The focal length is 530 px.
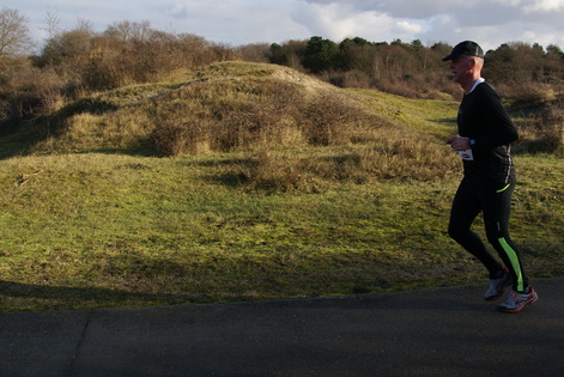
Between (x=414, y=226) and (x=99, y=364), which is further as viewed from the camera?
(x=414, y=226)

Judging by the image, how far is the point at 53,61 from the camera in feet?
123

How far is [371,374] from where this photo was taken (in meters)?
3.18

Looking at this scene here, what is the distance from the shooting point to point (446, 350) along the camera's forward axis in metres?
3.44

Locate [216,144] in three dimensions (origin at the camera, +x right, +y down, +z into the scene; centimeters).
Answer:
(-160, -108, 1297)

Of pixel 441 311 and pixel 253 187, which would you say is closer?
pixel 441 311

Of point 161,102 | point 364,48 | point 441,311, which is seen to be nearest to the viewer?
point 441,311

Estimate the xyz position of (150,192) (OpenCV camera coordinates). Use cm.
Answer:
(-216, 5, 878)

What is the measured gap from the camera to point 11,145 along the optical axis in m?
20.2

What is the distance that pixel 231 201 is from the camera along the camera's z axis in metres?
8.27

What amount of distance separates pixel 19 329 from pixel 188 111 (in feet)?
40.8

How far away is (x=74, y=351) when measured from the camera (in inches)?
138

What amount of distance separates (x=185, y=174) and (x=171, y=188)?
0.88 meters

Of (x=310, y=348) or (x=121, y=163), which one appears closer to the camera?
(x=310, y=348)

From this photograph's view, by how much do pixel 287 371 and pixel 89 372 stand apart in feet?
3.90

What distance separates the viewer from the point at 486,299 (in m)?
4.16

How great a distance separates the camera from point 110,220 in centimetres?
732

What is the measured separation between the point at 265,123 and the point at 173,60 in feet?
38.5

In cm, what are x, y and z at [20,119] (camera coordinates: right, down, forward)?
(-1258, -336, 2582)

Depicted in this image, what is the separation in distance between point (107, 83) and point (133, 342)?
73.0 feet

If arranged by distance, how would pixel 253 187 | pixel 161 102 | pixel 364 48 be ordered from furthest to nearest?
pixel 364 48, pixel 161 102, pixel 253 187

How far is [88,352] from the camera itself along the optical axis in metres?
3.49

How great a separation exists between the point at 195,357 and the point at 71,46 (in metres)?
39.2
